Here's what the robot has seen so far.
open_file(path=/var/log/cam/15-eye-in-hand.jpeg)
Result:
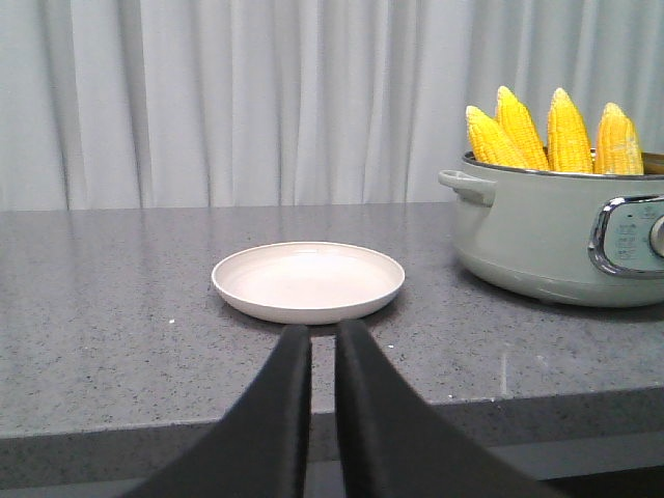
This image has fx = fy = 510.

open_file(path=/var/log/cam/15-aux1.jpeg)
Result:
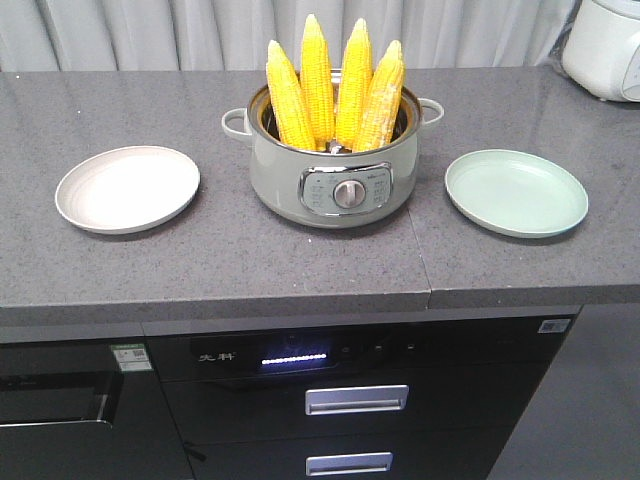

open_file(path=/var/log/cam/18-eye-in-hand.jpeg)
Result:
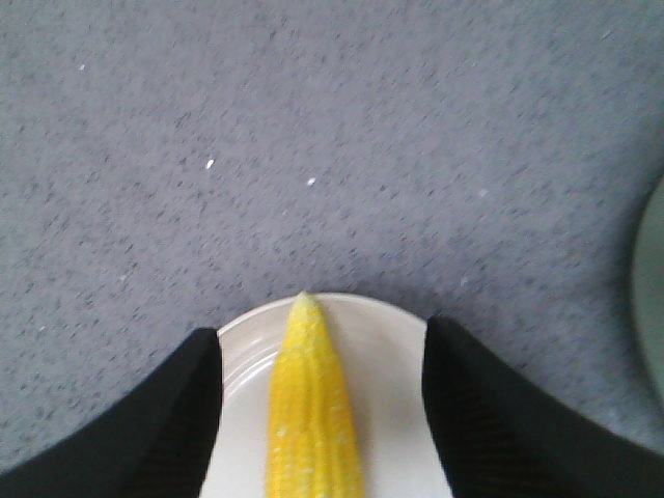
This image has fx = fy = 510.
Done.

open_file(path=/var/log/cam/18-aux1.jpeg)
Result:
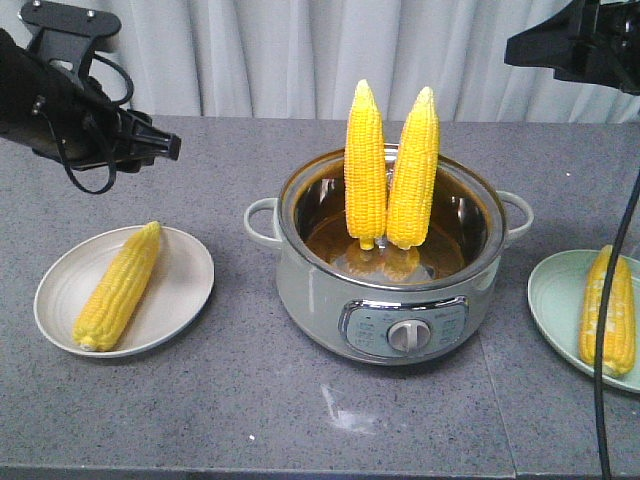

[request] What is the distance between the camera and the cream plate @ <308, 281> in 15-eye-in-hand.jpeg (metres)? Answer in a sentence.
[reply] It's about 0.564 m away.
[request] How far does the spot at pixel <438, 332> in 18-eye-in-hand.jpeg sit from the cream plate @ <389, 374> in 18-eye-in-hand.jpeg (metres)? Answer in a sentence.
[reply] It's about 0.182 m.
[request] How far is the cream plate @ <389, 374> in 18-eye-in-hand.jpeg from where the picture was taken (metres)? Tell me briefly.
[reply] 0.285 m or so.
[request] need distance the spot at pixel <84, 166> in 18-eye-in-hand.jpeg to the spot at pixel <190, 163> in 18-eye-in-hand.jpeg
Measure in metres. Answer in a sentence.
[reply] I get 0.079 m.
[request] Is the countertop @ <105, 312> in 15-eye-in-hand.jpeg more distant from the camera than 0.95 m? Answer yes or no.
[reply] no
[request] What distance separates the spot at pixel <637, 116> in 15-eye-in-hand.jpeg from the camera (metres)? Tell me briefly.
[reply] Maybe 1.021 m.
